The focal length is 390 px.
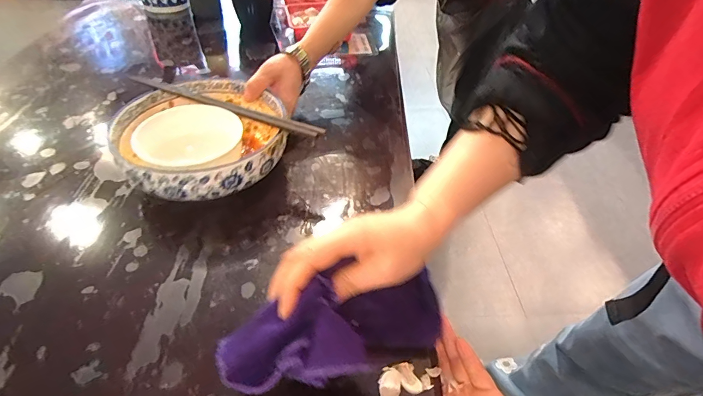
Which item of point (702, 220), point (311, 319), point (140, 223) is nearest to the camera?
point (702, 220)

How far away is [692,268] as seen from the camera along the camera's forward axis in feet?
0.645

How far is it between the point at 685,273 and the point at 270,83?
44.9cm

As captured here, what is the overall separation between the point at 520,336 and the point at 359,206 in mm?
1019

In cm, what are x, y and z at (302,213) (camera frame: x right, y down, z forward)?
(-5.6, 1.7, 44.1)

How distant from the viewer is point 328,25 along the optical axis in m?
0.553

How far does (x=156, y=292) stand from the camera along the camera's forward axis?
363 mm

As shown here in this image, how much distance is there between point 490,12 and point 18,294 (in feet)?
3.383

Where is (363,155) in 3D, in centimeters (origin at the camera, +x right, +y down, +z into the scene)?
(1.6, -5.6, 51.6)

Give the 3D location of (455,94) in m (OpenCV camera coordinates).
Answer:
(0.337, -0.333, 1.257)

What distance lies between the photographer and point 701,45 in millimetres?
192

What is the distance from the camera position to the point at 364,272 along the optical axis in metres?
0.298

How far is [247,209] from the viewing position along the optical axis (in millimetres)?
449

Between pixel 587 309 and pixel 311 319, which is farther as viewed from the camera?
pixel 587 309

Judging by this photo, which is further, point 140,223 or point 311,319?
point 140,223

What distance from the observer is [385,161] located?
506mm

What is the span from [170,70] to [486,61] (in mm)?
835

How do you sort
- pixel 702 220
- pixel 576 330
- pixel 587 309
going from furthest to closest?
pixel 587 309 > pixel 576 330 > pixel 702 220

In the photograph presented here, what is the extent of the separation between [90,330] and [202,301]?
0.292ft

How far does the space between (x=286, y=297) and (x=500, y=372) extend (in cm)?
82.6

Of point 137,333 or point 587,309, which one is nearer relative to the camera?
point 137,333

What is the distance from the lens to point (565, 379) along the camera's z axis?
718 millimetres

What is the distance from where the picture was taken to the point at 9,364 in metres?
0.296
